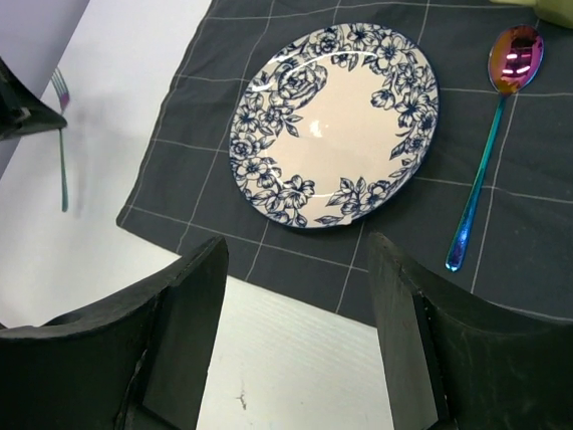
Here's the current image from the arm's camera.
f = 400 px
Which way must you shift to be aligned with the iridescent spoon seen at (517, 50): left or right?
right
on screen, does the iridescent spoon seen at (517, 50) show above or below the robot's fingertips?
above
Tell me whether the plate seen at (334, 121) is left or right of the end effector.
right
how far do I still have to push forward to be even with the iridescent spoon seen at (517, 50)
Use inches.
8.2 inches
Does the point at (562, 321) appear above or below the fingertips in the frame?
below
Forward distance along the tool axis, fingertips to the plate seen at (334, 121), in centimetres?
22.1 centimetres
